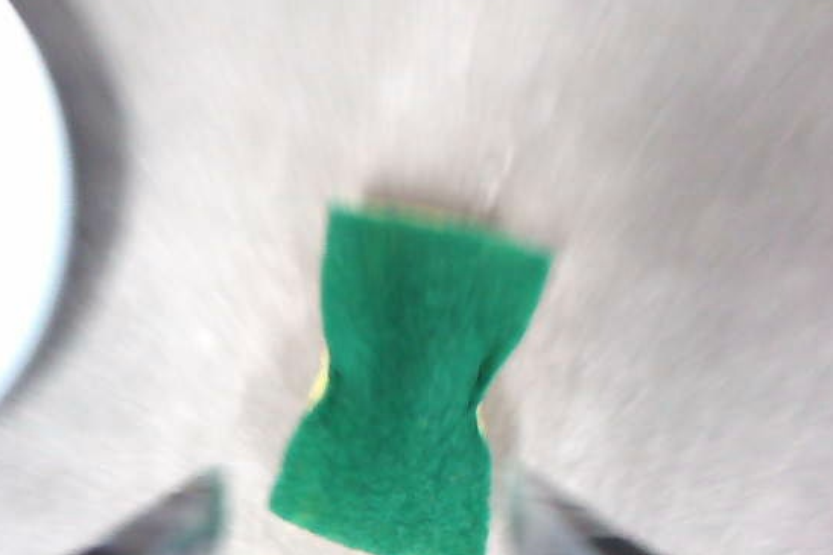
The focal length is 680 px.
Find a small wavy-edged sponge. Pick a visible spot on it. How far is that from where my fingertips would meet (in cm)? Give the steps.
Where the fingertips would meet: pixel (367, 483), depth ≈ 13.4 cm
Small wavy-edged sponge: pixel (427, 298), depth ≈ 20.1 cm
Forward = object depth - fingertip depth = 20.1 - 13.4 = 6.7 cm
Right of the fingertips ≈ 1.8 cm
Down from the fingertips ≈ -4.1 cm
Total distance = √(forward² + right² + down²) = √(6.7² + 1.8² + (-4.1)²) = 8.1 cm
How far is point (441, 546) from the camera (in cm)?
20.7
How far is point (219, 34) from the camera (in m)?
0.239
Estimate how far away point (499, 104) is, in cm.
23.7
